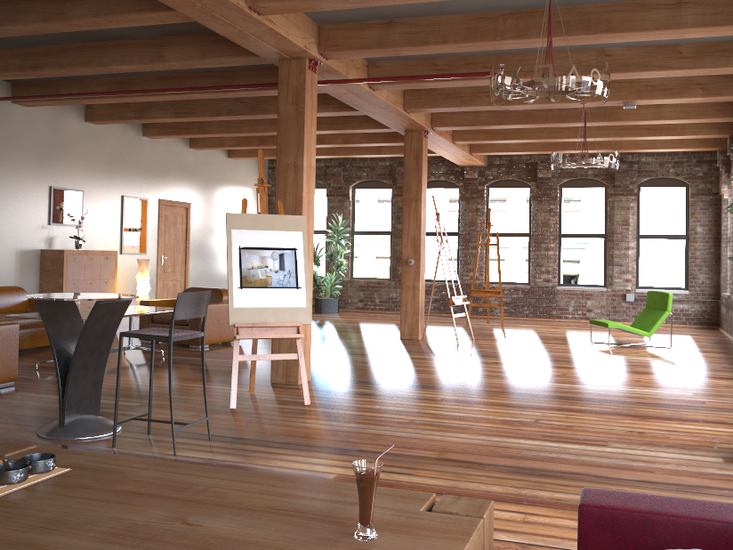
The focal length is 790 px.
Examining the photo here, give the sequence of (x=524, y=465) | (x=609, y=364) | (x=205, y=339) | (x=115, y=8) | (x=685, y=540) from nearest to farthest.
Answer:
1. (x=685, y=540)
2. (x=524, y=465)
3. (x=115, y=8)
4. (x=609, y=364)
5. (x=205, y=339)

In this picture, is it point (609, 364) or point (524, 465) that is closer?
point (524, 465)

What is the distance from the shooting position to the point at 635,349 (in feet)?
36.3

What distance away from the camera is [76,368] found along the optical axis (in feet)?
17.2

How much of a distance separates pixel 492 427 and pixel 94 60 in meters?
5.52

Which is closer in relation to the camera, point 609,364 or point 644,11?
point 644,11

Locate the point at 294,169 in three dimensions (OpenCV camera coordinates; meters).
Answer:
(-0.69, -1.00, 7.41)

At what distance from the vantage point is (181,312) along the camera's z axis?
4.89 metres

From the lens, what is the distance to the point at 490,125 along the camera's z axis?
11.2 m

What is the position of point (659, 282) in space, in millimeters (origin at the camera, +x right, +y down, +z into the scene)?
(5654, 142, 15217)

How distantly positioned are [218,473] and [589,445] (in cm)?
348

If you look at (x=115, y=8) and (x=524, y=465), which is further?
(x=115, y=8)

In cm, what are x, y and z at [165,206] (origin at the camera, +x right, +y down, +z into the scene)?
(-354, -120, 1381)

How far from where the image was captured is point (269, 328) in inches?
256

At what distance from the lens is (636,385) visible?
786 centimetres

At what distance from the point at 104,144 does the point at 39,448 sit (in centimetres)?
1019

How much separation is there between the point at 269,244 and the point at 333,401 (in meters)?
1.43

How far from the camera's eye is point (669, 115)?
10.4 m

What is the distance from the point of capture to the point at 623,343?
1171 centimetres

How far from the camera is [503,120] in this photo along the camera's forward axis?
11.1m

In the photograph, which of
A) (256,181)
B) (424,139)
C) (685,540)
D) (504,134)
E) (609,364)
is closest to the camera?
(685,540)

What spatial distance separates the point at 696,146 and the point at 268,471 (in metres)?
10.9

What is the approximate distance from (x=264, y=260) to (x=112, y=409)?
167 centimetres
